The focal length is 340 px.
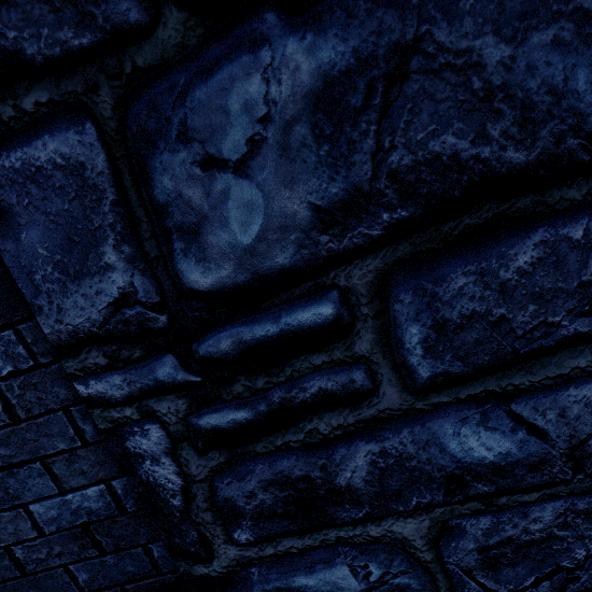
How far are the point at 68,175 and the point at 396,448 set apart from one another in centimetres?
121

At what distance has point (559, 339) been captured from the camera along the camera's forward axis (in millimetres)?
995

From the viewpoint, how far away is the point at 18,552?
1.24 metres

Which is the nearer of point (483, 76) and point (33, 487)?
point (483, 76)

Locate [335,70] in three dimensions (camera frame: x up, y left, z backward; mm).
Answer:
(525, -90, -808)

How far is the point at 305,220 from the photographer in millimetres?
898

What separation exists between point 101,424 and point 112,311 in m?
0.40

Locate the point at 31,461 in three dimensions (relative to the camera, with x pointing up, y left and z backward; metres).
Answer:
(-0.56, 0.89, -1.13)

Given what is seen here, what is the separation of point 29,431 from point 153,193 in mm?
897

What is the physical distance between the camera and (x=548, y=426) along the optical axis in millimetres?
1072

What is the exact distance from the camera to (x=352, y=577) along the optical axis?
1.23 metres

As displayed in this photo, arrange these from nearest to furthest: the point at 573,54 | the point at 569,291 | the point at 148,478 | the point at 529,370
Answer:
1. the point at 573,54
2. the point at 569,291
3. the point at 529,370
4. the point at 148,478

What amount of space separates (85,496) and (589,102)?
1.86m

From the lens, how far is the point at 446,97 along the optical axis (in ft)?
2.71

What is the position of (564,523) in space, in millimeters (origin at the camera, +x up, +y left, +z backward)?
(-765, -901, -1175)

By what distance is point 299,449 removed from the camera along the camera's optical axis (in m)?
1.09

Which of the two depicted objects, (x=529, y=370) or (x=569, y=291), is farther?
(x=529, y=370)

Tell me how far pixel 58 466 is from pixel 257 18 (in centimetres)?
144

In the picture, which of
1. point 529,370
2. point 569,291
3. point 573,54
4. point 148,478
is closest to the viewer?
point 573,54

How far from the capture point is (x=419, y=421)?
3.49ft

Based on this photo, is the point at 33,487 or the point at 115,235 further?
the point at 33,487

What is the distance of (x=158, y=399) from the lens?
1034 mm

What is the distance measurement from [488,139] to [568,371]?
0.71 m
